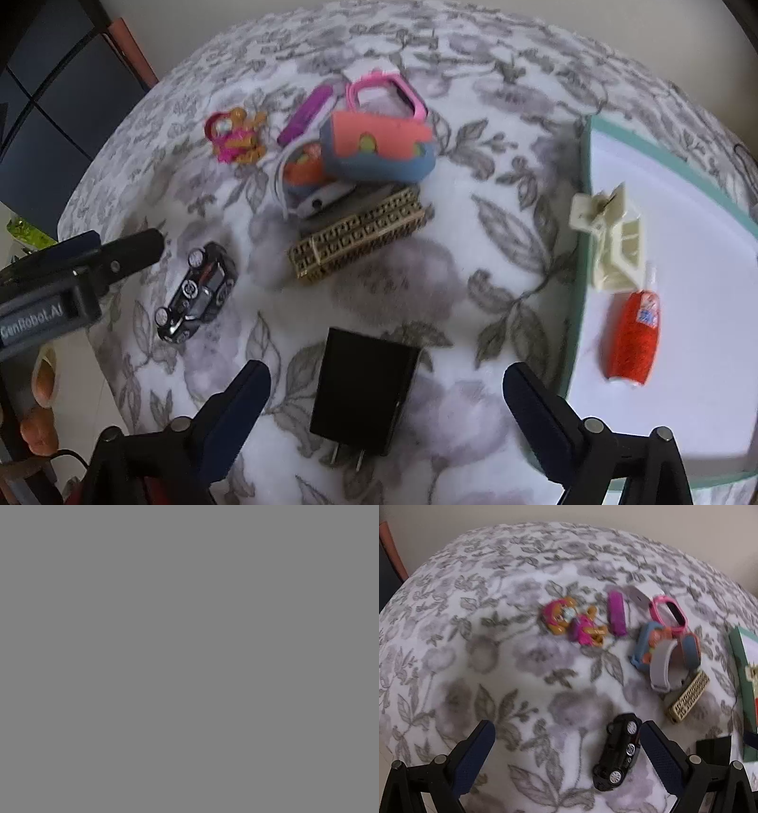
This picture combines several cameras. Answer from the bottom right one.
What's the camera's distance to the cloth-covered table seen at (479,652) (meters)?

0.203

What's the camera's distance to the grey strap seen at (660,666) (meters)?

0.156

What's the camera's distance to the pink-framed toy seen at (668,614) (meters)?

0.239

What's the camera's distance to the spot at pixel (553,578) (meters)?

0.271

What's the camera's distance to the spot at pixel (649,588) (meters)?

0.230

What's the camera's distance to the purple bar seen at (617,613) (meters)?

0.223

